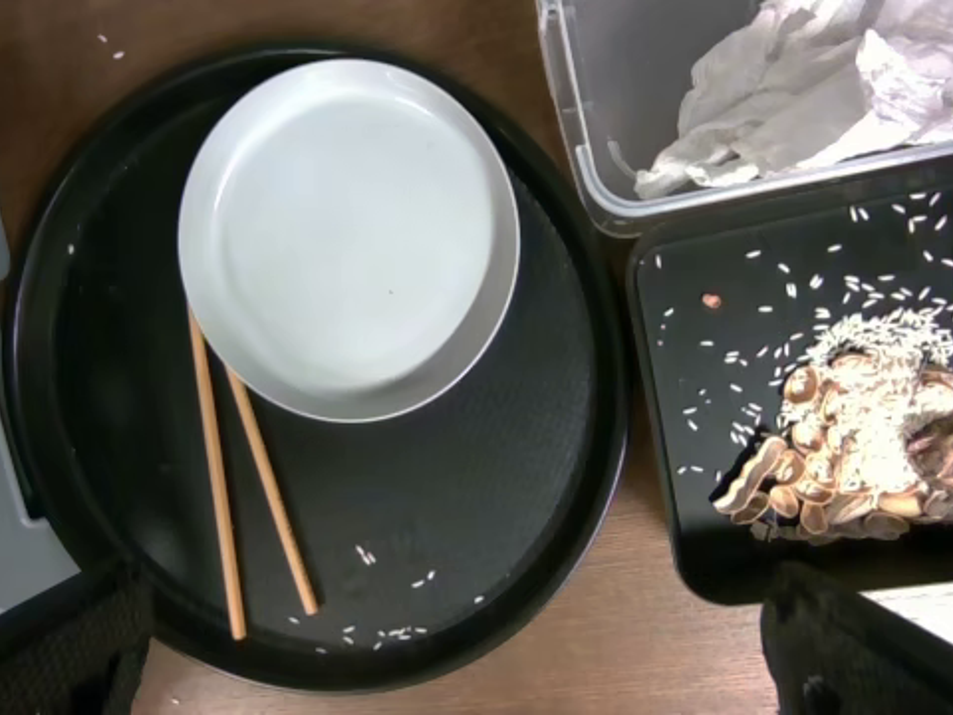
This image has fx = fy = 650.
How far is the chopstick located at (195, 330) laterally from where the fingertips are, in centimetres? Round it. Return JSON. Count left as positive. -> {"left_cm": 15}
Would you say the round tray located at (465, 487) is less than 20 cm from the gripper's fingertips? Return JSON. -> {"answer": false}
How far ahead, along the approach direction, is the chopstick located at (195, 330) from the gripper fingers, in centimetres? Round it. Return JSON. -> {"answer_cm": 28}
